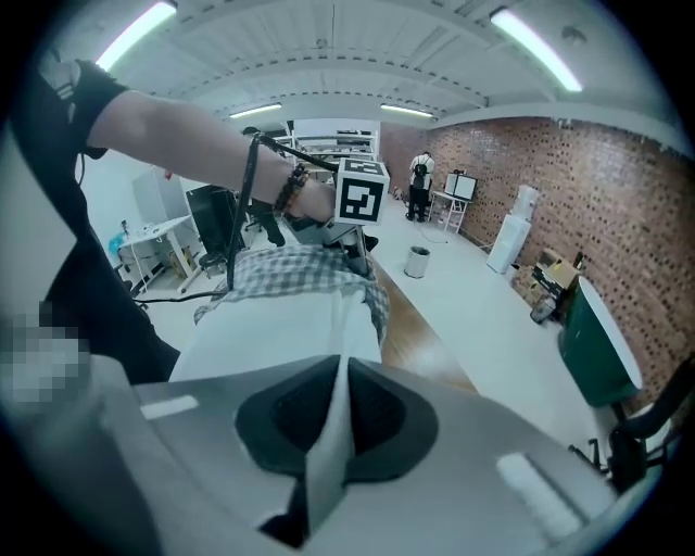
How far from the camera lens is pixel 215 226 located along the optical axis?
6.283 ft

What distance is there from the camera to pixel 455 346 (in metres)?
1.130

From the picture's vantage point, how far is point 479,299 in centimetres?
159.7

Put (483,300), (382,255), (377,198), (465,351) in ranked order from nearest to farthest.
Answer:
(377,198)
(465,351)
(483,300)
(382,255)

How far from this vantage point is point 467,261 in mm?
2299

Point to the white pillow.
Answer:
[324, 434]

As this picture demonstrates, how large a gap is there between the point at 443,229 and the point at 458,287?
7.295 ft

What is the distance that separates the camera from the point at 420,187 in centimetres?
359.8

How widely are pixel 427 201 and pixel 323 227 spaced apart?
177.95 inches

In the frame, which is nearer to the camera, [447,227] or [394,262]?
[394,262]

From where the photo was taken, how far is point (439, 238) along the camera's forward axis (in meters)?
2.984

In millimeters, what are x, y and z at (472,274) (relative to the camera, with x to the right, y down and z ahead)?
(1881, 37, 2003)

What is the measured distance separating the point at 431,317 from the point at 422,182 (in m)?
3.582

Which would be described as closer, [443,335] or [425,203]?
[443,335]

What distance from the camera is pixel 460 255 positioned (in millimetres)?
2426

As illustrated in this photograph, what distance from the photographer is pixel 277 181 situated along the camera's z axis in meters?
0.193

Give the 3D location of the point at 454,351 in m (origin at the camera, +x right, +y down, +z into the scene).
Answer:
(0.899, 0.636, 1.091)

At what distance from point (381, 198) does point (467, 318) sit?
1.767 metres
